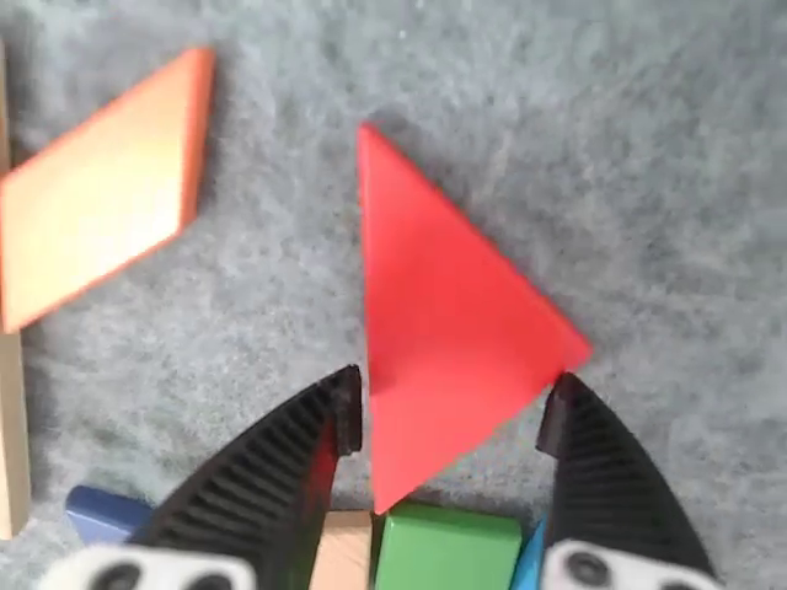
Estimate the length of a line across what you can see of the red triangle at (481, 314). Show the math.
True size ≈ 4.2 cm
Endpoints: (367, 319), (557, 311)
Apparent size = √((557 - 367)² + (319 - 311)²) = 190 px
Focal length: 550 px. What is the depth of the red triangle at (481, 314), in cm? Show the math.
Depth = focal length × true size / apparent size = 550 × 4.2 / 190 = 12.2 cm
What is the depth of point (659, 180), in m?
0.11
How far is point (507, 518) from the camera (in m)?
0.15
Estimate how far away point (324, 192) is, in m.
0.12
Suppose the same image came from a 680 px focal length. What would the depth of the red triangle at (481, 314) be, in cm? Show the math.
Depth = focal length × true size / apparent size = 680 × 4.2 / 190 = 15.0 cm
